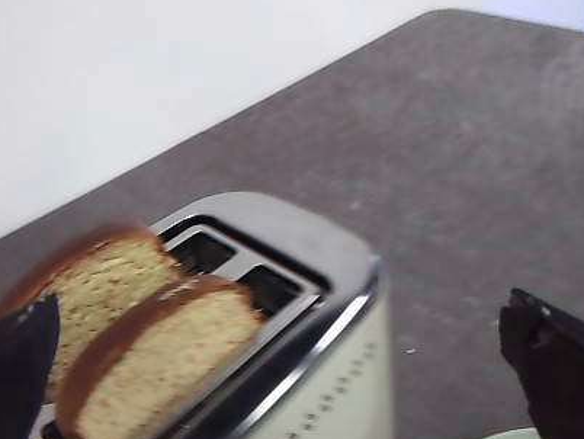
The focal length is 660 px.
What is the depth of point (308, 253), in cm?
38.0
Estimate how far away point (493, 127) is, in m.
0.822
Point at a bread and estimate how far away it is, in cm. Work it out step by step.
Pixel: (146, 365)
Endpoints: (64, 438), (235, 283)
Apparent size = √((235 - 64)² + (438 - 283)²) = 231 px
True size ≈ 10.0 cm
Depth = focal length × true size / apparent size = 660 × 10.0 / 231 = 28.6 cm
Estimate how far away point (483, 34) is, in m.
1.075
